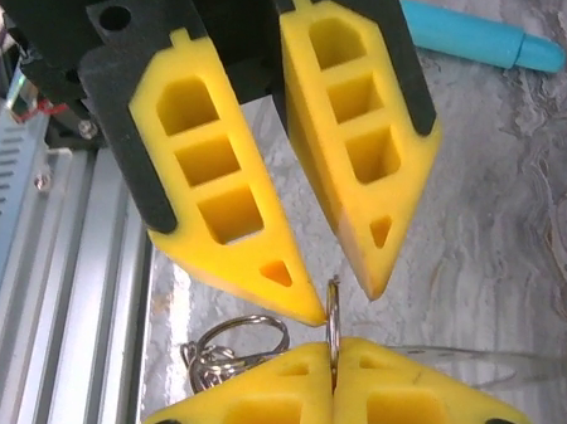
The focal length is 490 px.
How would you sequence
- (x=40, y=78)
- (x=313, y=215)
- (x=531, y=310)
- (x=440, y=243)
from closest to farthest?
(x=40, y=78) → (x=531, y=310) → (x=440, y=243) → (x=313, y=215)

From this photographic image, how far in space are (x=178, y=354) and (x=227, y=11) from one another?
0.763 feet

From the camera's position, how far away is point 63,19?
10.6 cm

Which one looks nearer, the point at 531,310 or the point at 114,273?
the point at 531,310

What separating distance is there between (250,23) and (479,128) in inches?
10.69

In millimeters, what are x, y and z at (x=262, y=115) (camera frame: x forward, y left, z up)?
(382, 16, 76)

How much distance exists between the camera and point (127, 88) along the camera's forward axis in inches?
3.80

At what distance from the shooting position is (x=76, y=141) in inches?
15.08

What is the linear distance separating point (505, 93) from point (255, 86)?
0.283 metres

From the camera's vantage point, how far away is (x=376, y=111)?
0.101 meters

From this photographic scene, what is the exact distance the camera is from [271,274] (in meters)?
0.100

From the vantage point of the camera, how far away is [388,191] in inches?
3.95

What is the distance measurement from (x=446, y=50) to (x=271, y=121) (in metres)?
0.150

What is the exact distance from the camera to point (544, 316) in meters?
0.283

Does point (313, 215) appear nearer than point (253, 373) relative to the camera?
No

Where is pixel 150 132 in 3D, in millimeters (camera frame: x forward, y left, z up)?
(96, 25, 15)

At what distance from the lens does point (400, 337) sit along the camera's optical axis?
290 mm
